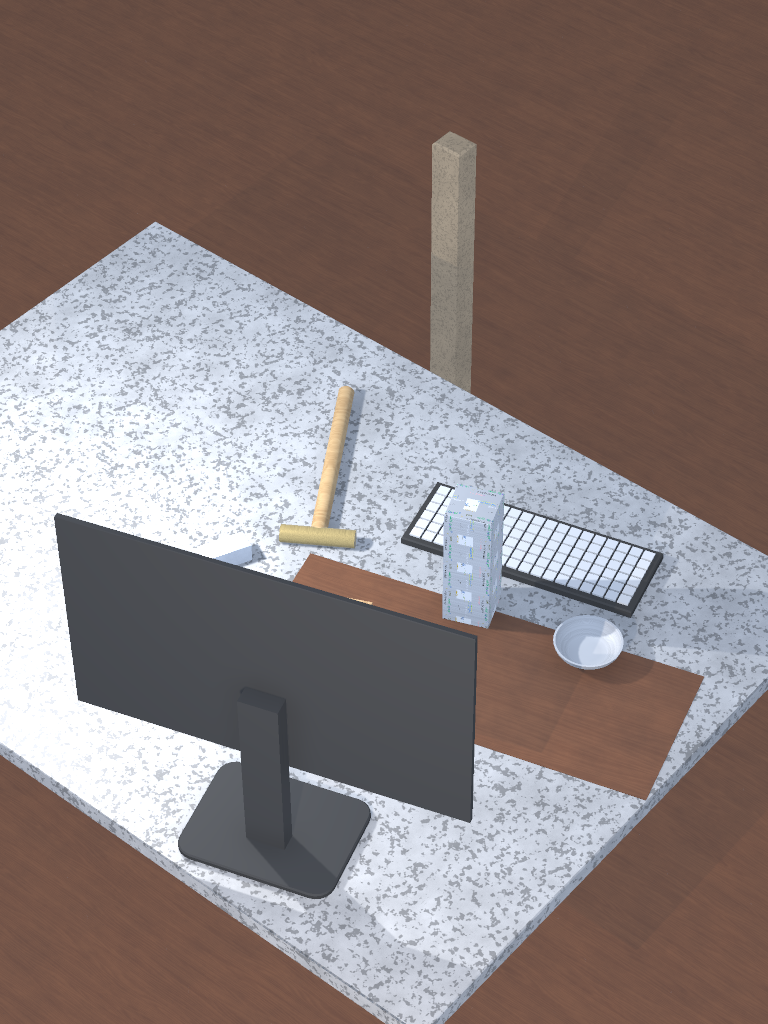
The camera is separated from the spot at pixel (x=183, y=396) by 4.08 meters.
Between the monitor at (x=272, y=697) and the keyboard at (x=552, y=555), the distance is 0.68 meters.
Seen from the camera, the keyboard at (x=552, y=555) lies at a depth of 3.81 meters.
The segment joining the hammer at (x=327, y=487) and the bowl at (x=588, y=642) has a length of 0.47 meters.
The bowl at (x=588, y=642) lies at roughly 3.71 meters from the camera.
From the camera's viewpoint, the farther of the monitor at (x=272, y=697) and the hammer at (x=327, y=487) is the hammer.
